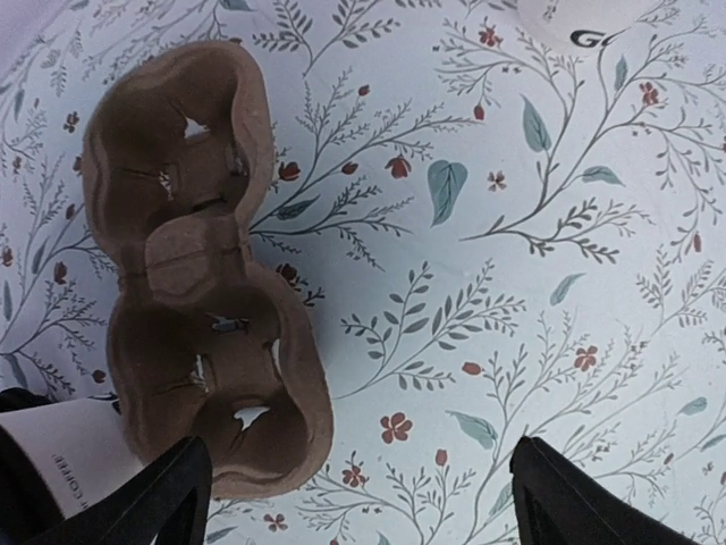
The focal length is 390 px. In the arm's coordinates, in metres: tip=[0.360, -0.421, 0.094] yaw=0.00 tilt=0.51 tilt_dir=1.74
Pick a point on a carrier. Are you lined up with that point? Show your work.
Carrier: at (193, 273)
Going straight down, the gripper lands at: (378, 383)
Error right in the picture ≈ -0.074 m
Error up in the picture ≈ 0.052 m
Picture right, in the arm's axes = (cos(yaw), sin(yaw)) = (cos(0.00), sin(0.00)) = (1.000, 0.000)
Picture up, in the arm's axes = (-sin(yaw), cos(yaw)) = (0.000, 1.000)
Move = error right × picture right + error up × picture up = -0.074 × (1.000, 0.000) + 0.052 × (0.000, 1.000) = (-0.074, 0.052) m
Goal = tip + move = (0.360, -0.421) + (-0.074, 0.052) = (0.286, -0.369) m
Length of the move = √((-0.074)² + 0.052²) = 0.090 m
Lined up (within 0.02 m)? 0.090 ≥ 0.02, so no
